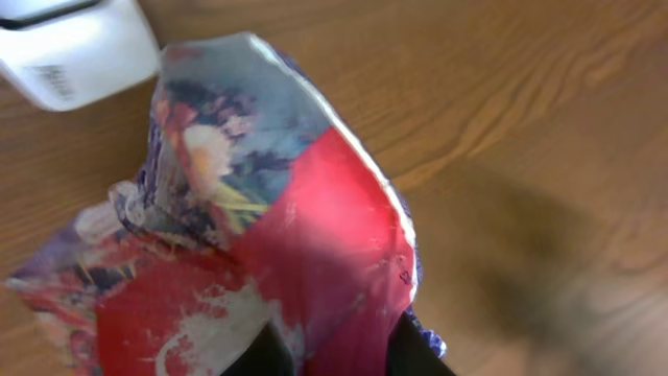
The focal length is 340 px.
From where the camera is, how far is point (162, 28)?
292 mm

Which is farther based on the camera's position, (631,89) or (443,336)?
(631,89)

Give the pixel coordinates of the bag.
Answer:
(314, 240)

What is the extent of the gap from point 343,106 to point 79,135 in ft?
0.71

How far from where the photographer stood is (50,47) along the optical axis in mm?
207

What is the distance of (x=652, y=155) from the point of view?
44.0 cm

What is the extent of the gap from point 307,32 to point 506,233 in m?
0.28

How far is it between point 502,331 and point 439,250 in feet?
0.32

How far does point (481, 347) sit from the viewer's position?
1.015ft

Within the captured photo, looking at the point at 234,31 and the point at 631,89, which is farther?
the point at 631,89

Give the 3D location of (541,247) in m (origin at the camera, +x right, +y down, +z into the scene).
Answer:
(0.215, 0.061, 0.354)

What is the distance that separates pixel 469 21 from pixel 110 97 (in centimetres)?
38.4

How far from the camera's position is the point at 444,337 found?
11.87 inches

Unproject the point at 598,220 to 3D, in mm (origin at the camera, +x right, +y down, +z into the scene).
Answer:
(302, 37, 386)

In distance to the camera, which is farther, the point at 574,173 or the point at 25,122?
the point at 574,173

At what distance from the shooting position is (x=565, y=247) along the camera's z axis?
1.193ft

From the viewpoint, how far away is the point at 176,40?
29.3cm

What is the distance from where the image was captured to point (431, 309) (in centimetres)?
30.3

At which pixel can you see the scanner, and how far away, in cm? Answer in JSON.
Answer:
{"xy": [73, 47], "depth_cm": 21.3}
